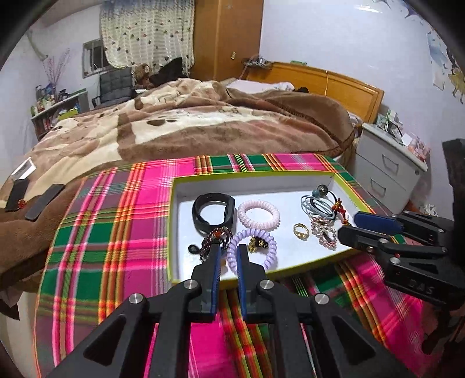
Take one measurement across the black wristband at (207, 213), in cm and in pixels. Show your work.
Physical span ≈ 5.1 cm
Endpoints: (192, 213), (233, 213)
Apparent span = 233 - 192 = 41 px
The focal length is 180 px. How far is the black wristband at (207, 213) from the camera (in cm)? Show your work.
Depth = focal length · physical span / apparent span = 180 · 5.1 / 41 = 22.4 cm
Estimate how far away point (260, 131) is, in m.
0.634
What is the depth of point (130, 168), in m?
0.311
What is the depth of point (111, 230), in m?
0.201
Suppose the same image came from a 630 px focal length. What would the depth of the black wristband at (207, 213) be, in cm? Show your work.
Depth = focal length · physical span / apparent span = 630 · 5.1 / 41 = 78.4 cm
